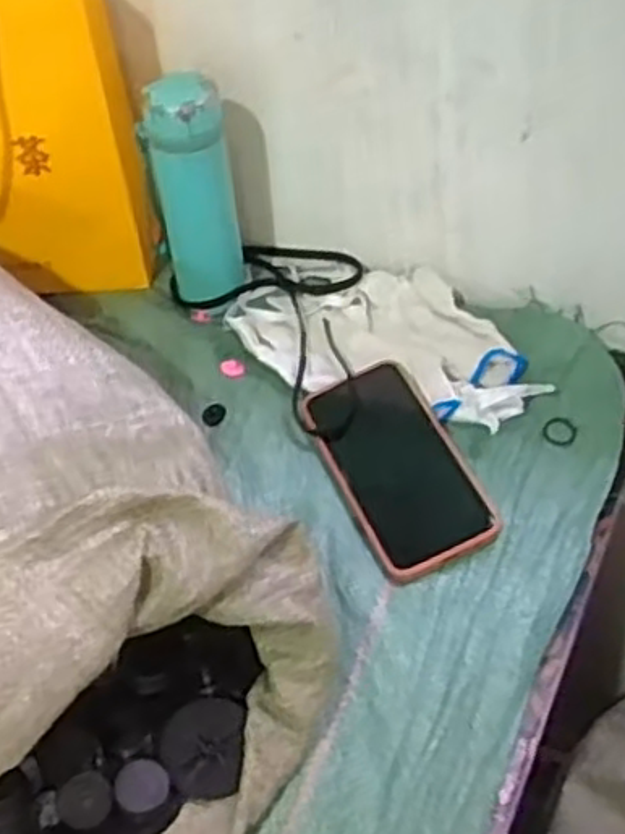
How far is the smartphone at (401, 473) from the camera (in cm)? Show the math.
Edges: (345, 378), (450, 562)
Physical size parallel to the image plane ≈ 14.2 cm
Size in the image = √((450 - 345)² + (562 - 378)²) = 212 px
Focal length ≈ 980 px
Distance from the camera = focal length × physical size / size in the image = 980 × 14.2 / 212 = 65.6 cm
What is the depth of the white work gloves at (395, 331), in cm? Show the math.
Edges: (224, 317), (554, 387)
Physical size parallel to the image plane ≈ 25.5 cm
Size in the image = √((554 - 224)² + (387 - 317)²) = 337 px
Distance from the camera = focal length × physical size / size in the image = 980 × 25.5 / 337 = 74.2 cm
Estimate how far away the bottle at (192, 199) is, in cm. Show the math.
Edges: (171, 72), (210, 299)
Physical size parallel to the image plane ≈ 17.6 cm
Size in the image = √((210 - 171)² + (299 - 72)²) = 230 px
Distance from the camera = focal length × physical size / size in the image = 980 × 17.6 / 230 = 75.0 cm
